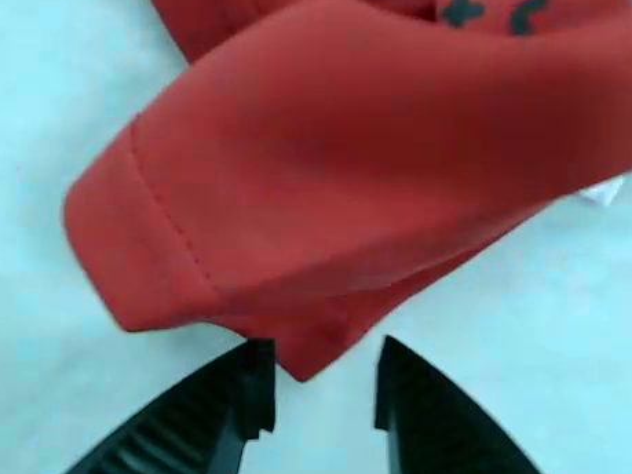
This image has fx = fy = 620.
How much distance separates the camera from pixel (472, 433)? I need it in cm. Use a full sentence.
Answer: Pixel (472, 433) has a depth from the camera of 10.1 centimetres.
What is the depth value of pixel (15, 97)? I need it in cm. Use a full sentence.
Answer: Pixel (15, 97) is at a depth of 12.5 centimetres.
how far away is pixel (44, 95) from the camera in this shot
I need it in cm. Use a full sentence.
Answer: The camera's distance to pixel (44, 95) comes out to 12.5 centimetres.
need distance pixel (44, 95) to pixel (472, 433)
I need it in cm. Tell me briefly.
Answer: Straight-line distance, pixel (44, 95) to pixel (472, 433): 10.3 centimetres.
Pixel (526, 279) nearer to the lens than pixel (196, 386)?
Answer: no
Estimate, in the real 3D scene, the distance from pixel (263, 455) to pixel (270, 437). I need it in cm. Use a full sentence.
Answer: The distance from pixel (263, 455) to pixel (270, 437) is 0.6 centimetres.
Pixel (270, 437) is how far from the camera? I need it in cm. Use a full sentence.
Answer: Pixel (270, 437) is at a depth of 15.5 centimetres.
